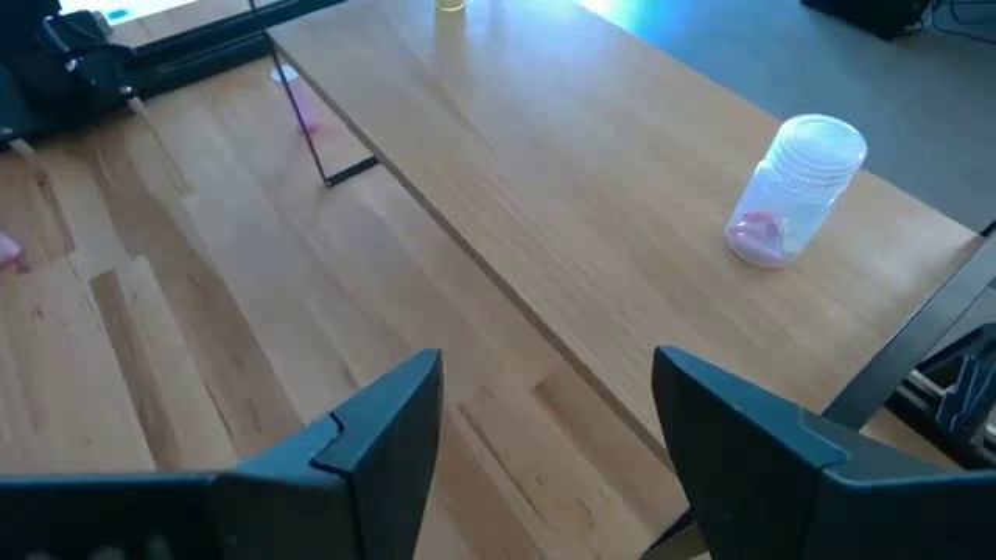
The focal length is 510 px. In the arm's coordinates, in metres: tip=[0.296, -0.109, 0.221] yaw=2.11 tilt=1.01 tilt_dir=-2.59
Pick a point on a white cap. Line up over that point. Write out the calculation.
White cap: pixel (817, 153)
Where the gripper would land: (538, 554)
Gap right in the image ≈ 0.108 m
Gap up in the image ≈ 0.106 m
Image right, in the arm's axes = (cos(yaw), sin(yaw)) = (cos(2.11), sin(2.11)) = (-0.513, 0.858)
Image up, in the arm's axes = (-sin(yaw), cos(yaw)) = (-0.858, -0.513)
Move = gap right × image right + gap up × image up = 0.108 × (-0.513, 0.858) + 0.106 × (-0.858, -0.513) = (-0.146, 0.038) m
Goal = tip + move = (0.296, -0.109) + (-0.146, 0.038) = (0.150, -0.071) m
Distance to move = √((-0.146)² + 0.038²) = 0.151 m
Lined up before the move (within 0.02 m)? 0.151 ≥ 0.02, so no
